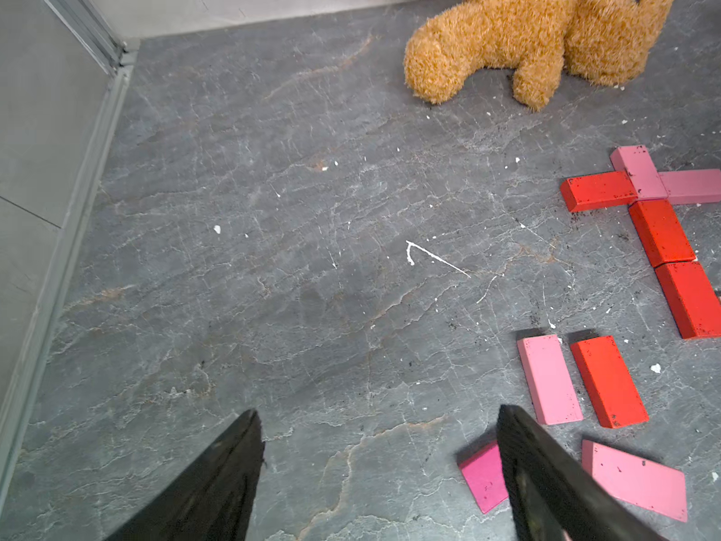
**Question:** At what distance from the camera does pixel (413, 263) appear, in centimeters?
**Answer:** 28.8 centimeters, roughly.

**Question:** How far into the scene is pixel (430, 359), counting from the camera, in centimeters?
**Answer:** That's 25.7 centimeters.

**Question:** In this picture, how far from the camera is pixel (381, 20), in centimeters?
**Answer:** Maybe 41.8 centimeters.

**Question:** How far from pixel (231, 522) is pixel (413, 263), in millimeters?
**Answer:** My estimate is 231 millimeters.

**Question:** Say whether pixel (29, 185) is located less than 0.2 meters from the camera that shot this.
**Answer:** Nope.

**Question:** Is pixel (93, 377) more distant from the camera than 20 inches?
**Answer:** Nope.

